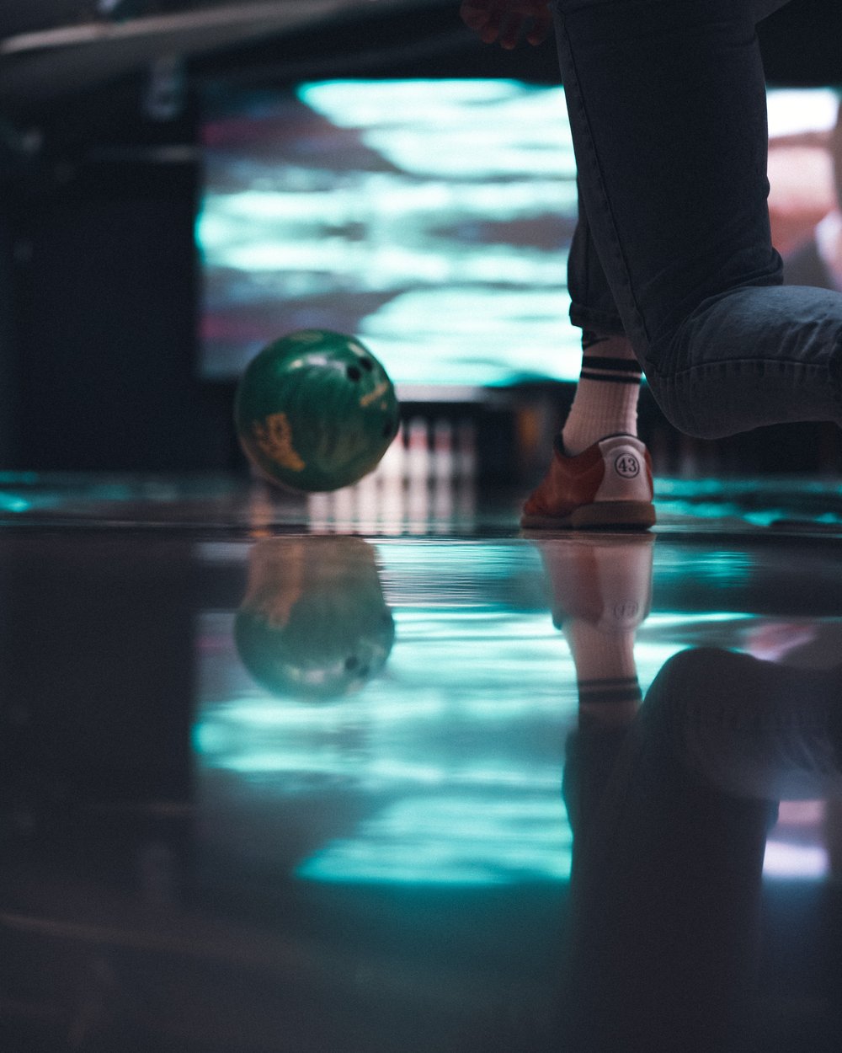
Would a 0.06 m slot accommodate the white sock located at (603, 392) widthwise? Nope.
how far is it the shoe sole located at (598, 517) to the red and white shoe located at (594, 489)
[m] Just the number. 0.04
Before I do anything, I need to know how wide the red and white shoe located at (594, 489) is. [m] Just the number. 0.13
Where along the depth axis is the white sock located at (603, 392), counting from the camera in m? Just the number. 2.18
